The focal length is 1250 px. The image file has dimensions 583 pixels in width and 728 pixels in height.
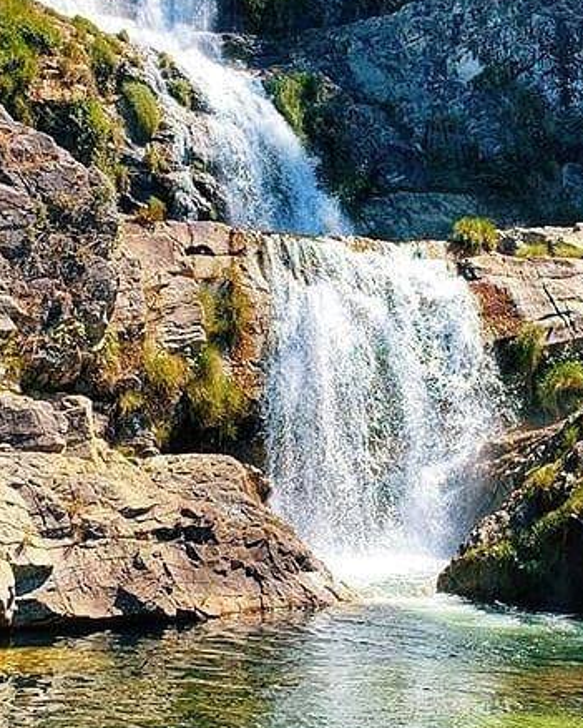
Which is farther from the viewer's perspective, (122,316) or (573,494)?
(122,316)

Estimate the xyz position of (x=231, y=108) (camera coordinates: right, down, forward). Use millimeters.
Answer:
(-1807, -7788, 38378)

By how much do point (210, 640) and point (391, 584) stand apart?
711 cm

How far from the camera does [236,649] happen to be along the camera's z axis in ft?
55.3

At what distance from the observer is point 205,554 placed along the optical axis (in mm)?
20069

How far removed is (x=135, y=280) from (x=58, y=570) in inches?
409

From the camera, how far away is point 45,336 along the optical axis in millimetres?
23345

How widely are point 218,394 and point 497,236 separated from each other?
943 centimetres

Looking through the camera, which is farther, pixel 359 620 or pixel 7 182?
pixel 7 182

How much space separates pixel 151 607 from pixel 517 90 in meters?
29.4

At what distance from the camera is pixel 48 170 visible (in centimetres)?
2432

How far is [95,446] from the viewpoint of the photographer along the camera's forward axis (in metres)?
21.3

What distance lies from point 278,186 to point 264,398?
38.8 feet

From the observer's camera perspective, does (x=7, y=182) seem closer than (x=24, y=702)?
No

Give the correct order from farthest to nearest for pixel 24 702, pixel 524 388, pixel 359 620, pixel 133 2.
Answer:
pixel 133 2 > pixel 524 388 > pixel 359 620 > pixel 24 702

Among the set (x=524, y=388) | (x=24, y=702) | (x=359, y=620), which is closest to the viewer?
(x=24, y=702)

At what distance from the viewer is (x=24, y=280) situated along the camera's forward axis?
76.0 feet

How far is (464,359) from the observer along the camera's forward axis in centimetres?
2949

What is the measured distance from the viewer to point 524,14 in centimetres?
4366

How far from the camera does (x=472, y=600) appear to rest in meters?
22.1

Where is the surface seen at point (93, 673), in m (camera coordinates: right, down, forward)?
(-2.39, 3.76, 15.21)

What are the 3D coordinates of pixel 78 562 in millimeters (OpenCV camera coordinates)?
(-3116, 2922, 18485)

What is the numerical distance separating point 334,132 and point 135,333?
17.0 meters
